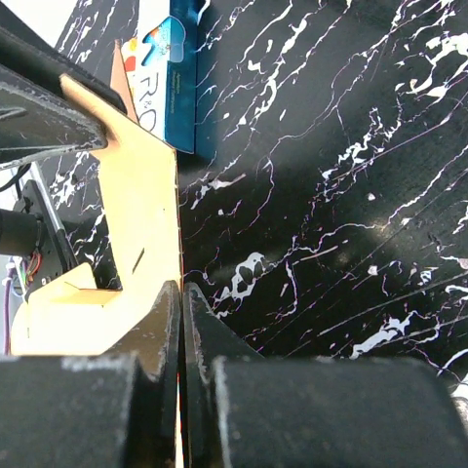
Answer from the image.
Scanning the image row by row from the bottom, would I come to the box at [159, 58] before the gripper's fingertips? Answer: no
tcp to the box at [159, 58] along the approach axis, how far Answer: roughly 287mm
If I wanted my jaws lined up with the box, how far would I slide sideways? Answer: 23mm left
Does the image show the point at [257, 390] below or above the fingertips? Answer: below
